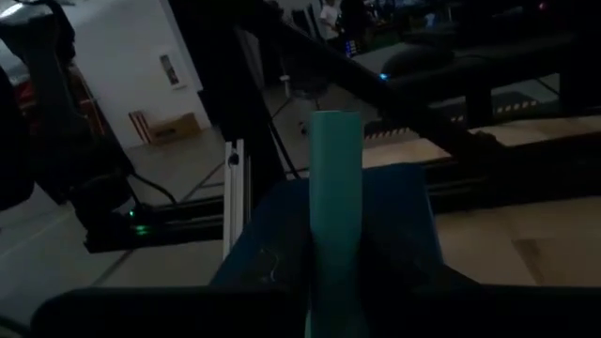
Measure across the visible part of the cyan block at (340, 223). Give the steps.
Physical span ≈ 1.4 cm
Opposite edges: (310, 224), (361, 223)
Span in pixels = √((361 - 310)² + (224 - 223)²) = 51 px
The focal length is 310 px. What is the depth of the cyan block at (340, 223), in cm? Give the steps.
Distance from the camera = focal length · physical span / span in pixels = 310 · 1.4 / 51 = 8.5 cm
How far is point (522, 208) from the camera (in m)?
0.25
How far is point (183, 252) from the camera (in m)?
0.34
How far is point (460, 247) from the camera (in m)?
0.23
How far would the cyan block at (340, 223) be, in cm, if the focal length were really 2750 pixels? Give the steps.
Distance from the camera = focal length · physical span / span in pixels = 2750 · 1.4 / 51 = 75.5 cm
